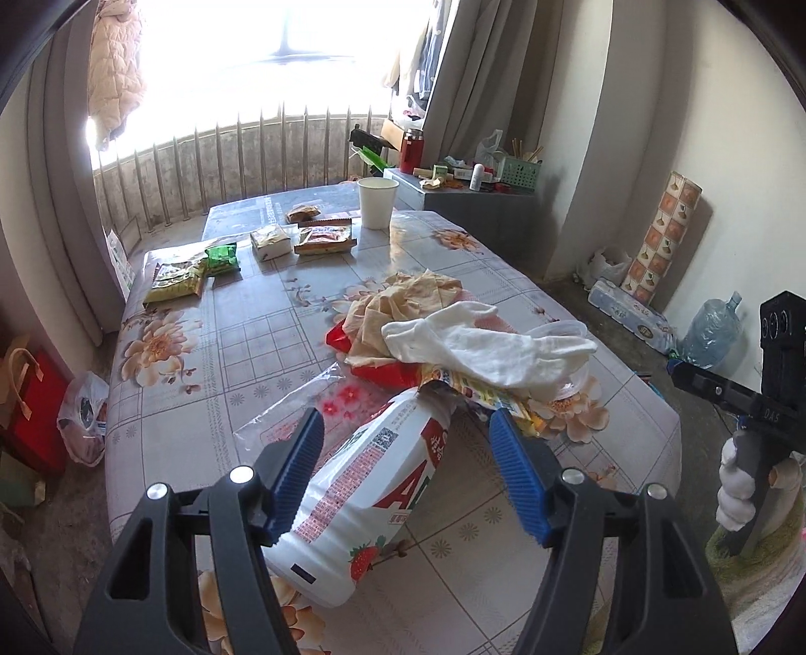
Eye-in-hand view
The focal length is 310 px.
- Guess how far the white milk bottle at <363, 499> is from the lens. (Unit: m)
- 0.157 metres
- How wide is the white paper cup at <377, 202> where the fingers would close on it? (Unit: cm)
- 6.0 centimetres
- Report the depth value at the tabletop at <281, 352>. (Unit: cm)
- 30.8 centimetres
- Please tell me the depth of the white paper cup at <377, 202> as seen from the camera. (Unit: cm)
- 49.5 centimetres
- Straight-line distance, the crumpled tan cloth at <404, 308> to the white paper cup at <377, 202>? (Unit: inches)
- 11.2 inches
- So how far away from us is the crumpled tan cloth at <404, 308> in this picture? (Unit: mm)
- 302 millimetres
